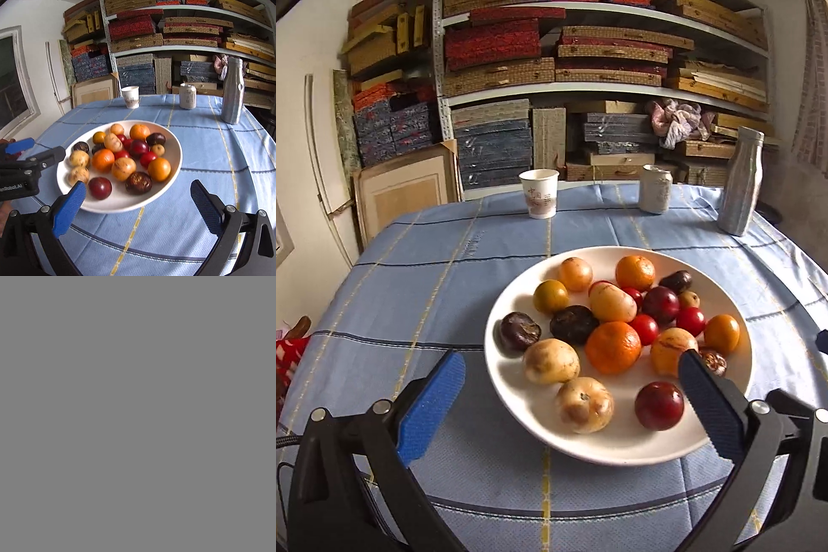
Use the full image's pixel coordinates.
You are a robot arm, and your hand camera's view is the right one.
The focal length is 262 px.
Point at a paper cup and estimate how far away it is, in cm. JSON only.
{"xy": [538, 193], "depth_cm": 45.5}
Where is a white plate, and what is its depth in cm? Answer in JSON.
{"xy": [523, 408], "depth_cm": 17.6}
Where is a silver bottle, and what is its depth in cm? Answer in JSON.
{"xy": [743, 180], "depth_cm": 37.6}
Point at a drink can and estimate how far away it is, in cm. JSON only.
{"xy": [655, 189], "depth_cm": 46.3}
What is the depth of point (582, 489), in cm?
14.8
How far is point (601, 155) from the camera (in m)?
1.22
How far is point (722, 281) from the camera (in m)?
0.33
